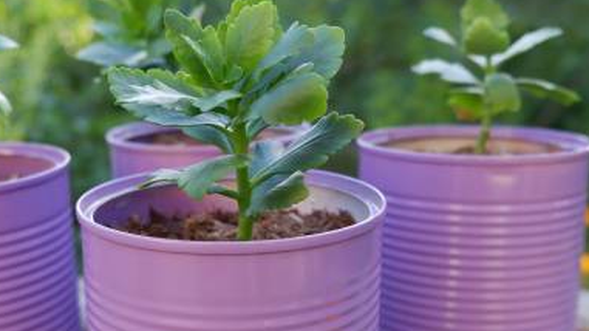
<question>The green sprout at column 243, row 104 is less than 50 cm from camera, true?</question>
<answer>yes</answer>
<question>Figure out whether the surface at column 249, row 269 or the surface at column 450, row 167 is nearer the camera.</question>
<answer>the surface at column 249, row 269</answer>
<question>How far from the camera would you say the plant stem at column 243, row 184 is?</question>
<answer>about 32.8 cm</answer>
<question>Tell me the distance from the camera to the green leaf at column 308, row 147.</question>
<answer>about 32.0 cm</answer>
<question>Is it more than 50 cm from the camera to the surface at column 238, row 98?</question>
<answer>no</answer>
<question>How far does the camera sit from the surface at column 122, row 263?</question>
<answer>about 31.9 cm</answer>
